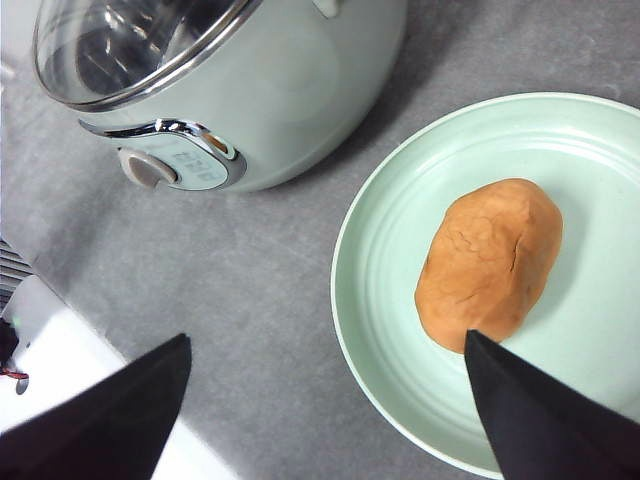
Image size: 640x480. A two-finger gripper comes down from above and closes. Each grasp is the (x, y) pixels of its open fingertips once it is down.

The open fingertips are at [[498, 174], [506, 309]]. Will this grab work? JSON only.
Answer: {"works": false, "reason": "finger_hits_object"}

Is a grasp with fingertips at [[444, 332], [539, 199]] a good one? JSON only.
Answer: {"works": false, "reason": "too_narrow"}

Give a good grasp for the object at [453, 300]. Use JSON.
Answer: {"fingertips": [[424, 248], [564, 295]]}

